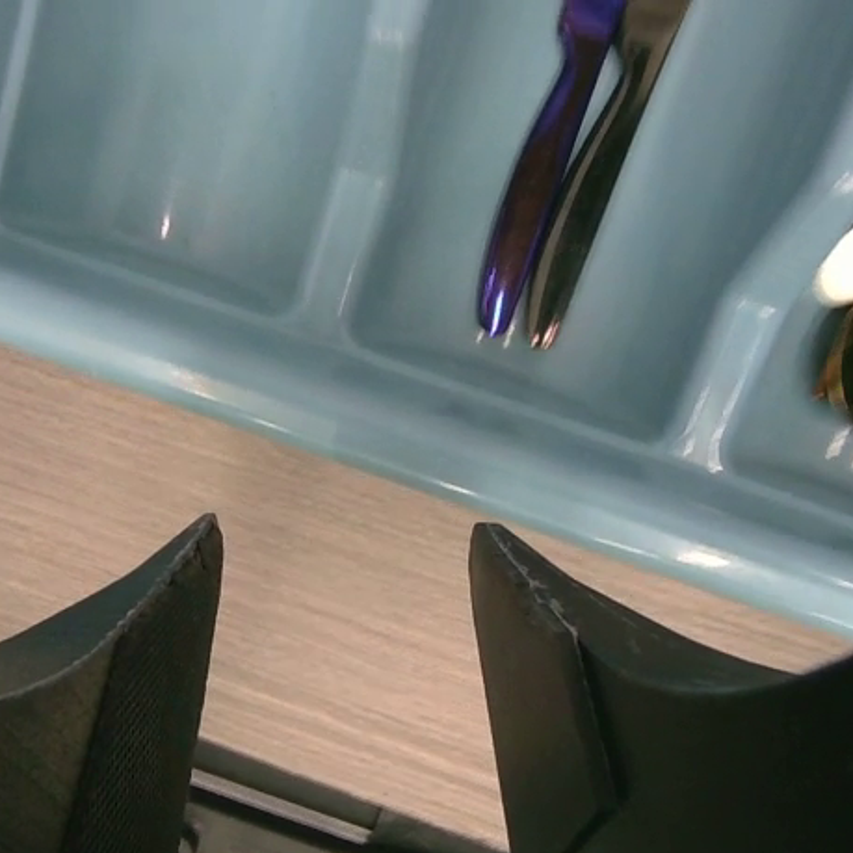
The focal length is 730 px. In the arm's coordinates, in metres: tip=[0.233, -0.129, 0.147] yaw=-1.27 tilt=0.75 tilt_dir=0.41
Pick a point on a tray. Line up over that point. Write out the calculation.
Tray: at (220, 205)
Going straight down, the gripper lands at: (387, 452)
Gap right in the picture ≈ -0.061 m
Gap up in the picture ≈ 0.090 m
Picture right, in the arm's axes = (cos(yaw), sin(yaw)) = (cos(-1.27), sin(-1.27)) = (0.296, -0.955)
Picture up, in the arm's axes = (-sin(yaw), cos(yaw)) = (0.955, 0.296)
Move = gap right · picture right + gap up · picture up = -0.061 · (0.296, -0.955) + 0.090 · (0.955, 0.296) = (0.068, 0.085) m
Target = tip + move = (0.233, -0.129) + (0.068, 0.085) = (0.301, -0.044) m
Length of the move = √(0.068² + 0.085²) = 0.109 m
Lined up already (within 0.02 m)? 0.109 ≥ 0.02, so no
